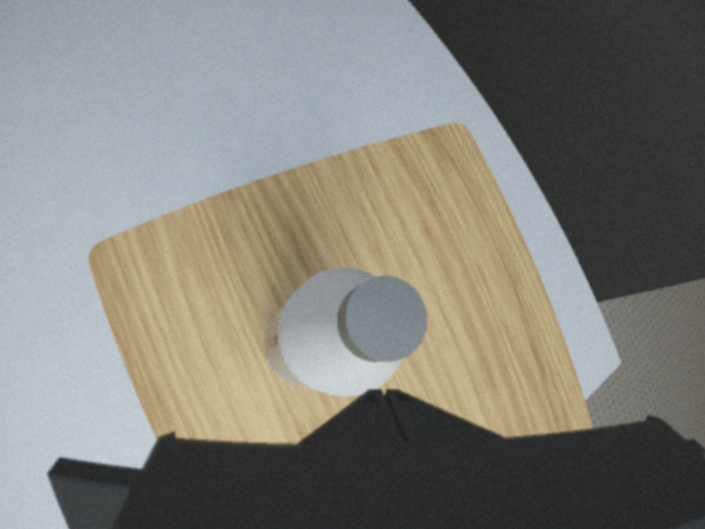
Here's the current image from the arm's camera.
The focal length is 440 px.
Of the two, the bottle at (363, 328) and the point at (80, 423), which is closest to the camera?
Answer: bottle at (363, 328)
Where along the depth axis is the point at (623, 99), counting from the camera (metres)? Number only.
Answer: 0.482
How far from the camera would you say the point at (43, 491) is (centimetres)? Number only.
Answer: 23.7
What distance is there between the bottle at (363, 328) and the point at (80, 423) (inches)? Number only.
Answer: 9.8
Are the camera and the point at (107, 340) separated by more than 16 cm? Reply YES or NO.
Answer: YES
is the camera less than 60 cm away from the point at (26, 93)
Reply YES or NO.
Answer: YES
